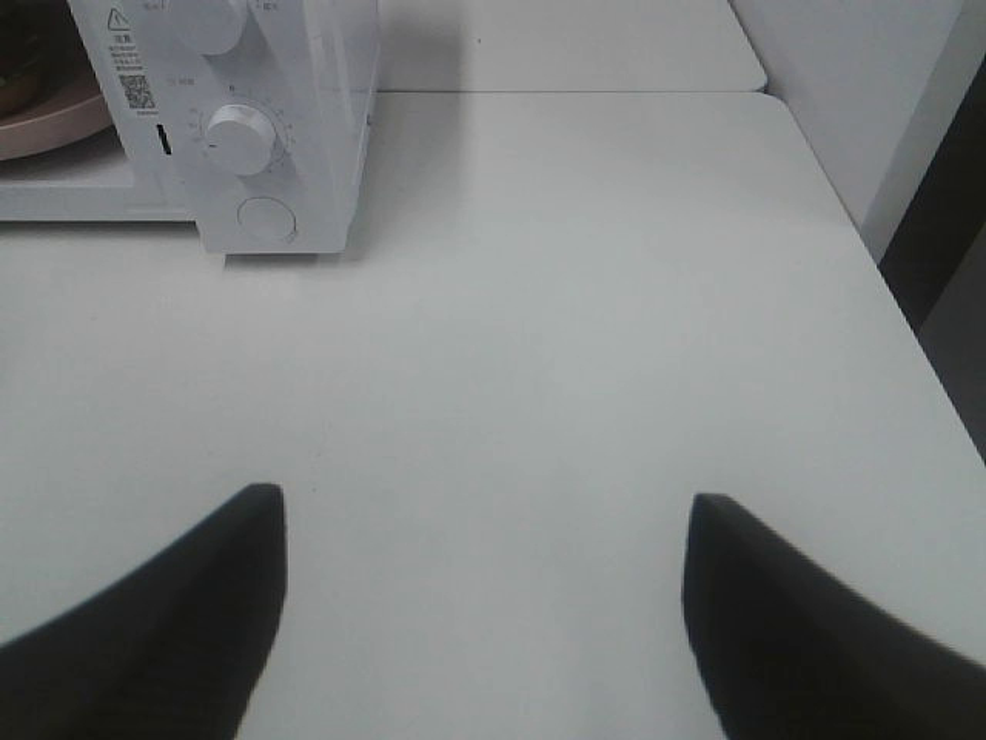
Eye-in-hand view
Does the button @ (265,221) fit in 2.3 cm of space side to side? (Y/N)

N.

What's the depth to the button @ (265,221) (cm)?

49.4 cm.

